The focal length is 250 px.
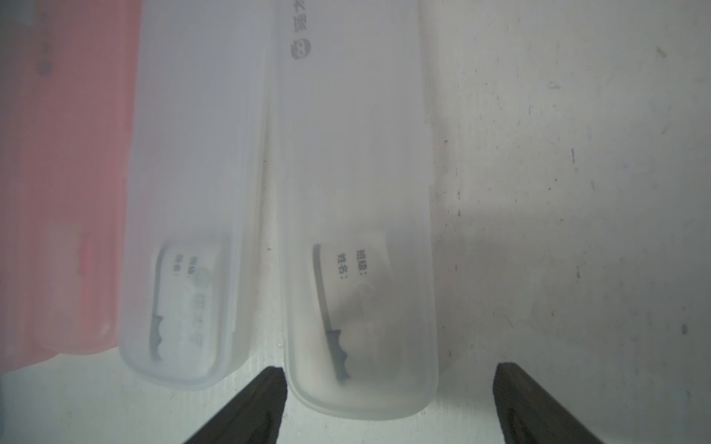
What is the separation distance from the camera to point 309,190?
125 millimetres

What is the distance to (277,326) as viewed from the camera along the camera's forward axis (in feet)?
0.435

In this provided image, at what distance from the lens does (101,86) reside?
0.158 m

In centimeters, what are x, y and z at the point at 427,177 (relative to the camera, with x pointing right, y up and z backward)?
(2.9, 2.3, -12.1)

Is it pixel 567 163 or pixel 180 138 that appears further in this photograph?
pixel 180 138

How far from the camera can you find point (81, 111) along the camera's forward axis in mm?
159

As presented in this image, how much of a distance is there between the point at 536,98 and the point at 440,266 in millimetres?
84

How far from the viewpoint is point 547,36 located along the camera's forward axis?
113 millimetres

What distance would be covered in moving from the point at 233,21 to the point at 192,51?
30 millimetres

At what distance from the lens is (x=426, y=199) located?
12.0 cm

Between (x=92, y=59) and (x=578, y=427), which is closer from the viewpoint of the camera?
(x=578, y=427)

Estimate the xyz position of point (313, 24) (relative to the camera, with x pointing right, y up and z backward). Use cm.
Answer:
(-2.9, 10.2, -13.3)

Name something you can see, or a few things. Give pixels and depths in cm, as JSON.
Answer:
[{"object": "outermost white case", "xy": [357, 192], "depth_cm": 12.1}]

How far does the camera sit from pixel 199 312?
0.128m

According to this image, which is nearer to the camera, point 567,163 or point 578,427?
point 578,427

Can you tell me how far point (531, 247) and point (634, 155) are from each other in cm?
5.5

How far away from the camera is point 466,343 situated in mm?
115

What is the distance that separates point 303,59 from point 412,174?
83 millimetres
